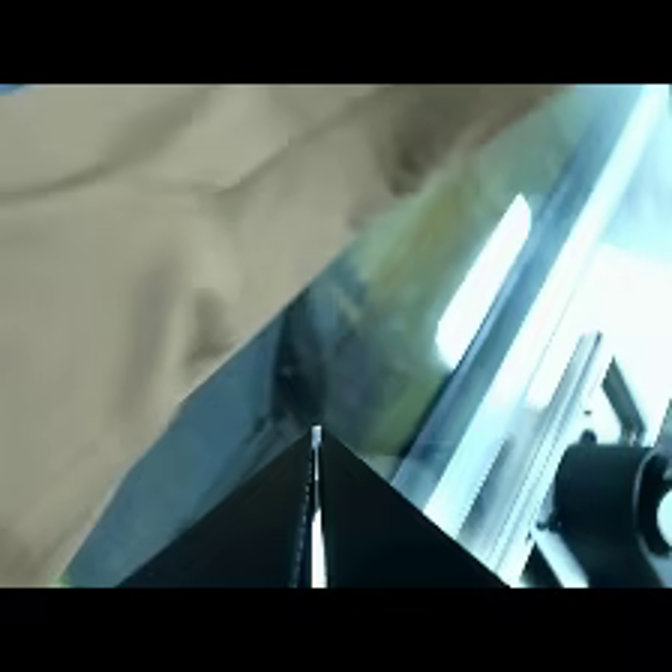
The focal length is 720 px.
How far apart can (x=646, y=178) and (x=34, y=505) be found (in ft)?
2.46

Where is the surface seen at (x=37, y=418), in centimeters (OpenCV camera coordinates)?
(-13.1, 3.4, 34.2)

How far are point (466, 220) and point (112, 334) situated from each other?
13.35 inches

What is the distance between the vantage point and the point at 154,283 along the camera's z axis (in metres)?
0.39

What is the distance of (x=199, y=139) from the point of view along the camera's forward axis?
1.357 ft

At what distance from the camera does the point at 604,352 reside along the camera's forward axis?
27.64 inches

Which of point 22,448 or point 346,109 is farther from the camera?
point 346,109

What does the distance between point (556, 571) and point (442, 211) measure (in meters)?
0.32

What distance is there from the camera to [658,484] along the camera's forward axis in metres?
0.57

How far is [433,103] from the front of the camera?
1.871ft

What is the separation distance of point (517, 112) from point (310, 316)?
1.078ft

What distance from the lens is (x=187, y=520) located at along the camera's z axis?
0.40 metres

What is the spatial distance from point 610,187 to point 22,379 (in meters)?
0.64

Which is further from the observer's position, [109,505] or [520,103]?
[520,103]

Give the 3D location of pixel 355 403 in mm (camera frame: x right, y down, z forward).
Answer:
(29, 39, 500)

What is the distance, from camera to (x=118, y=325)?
37.4cm

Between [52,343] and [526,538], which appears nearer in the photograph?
[52,343]

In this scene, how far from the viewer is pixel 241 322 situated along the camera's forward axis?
1.406 ft

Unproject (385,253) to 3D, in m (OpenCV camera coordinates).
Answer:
(0.053, -0.069, 0.526)

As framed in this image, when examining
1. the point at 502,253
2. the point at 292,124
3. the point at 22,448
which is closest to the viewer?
the point at 22,448

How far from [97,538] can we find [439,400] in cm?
29.6

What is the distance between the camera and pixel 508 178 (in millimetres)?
646

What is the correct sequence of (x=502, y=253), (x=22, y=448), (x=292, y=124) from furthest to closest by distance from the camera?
(x=502, y=253) → (x=292, y=124) → (x=22, y=448)
